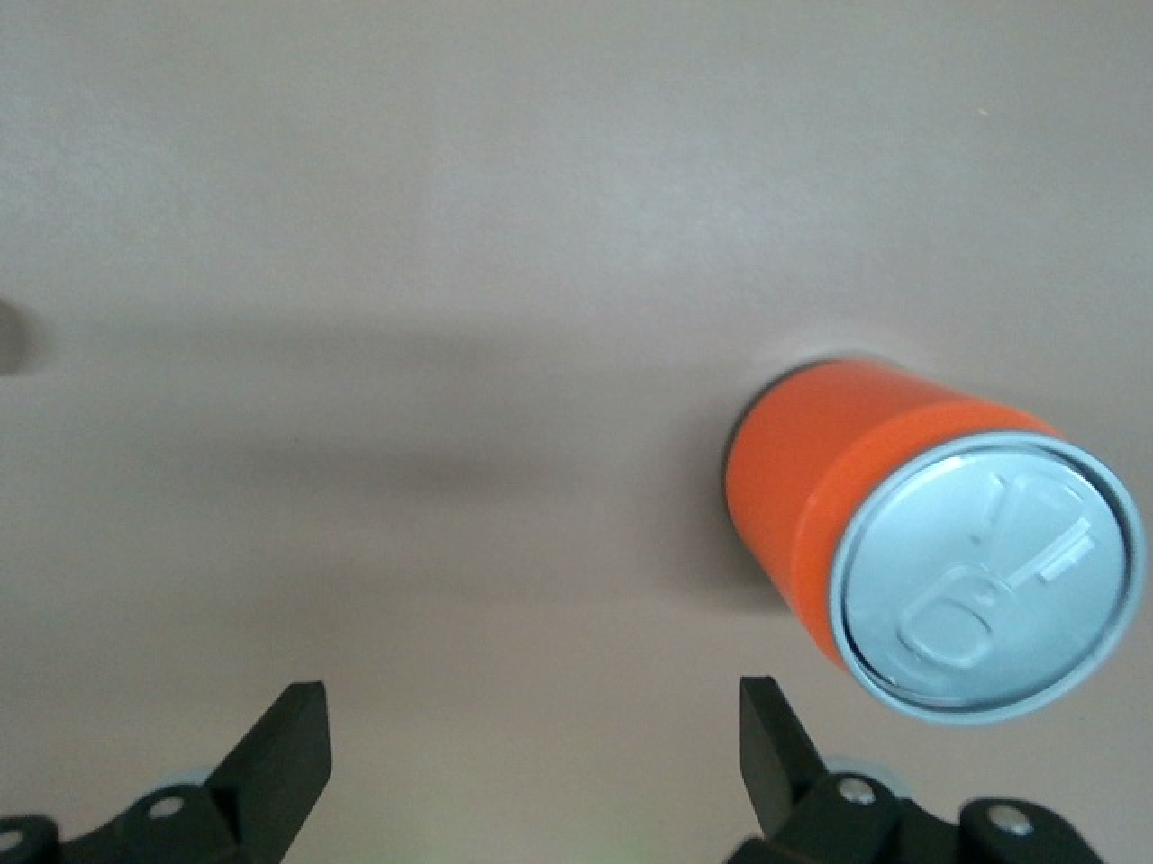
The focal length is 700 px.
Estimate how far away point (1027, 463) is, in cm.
34.5
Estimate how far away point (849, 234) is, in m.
0.51
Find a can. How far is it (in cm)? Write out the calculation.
Position in the image: (946, 544)
Edge pixels: (836, 661), (1016, 410)
Apparent size = √((1016 - 836)² + (661 - 410)²) = 309 px
Real size ≈ 16.4 cm
Distance = focal length · real size / apparent size = 700 · 16.4 / 309 = 37.2 cm
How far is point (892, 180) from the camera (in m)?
0.50
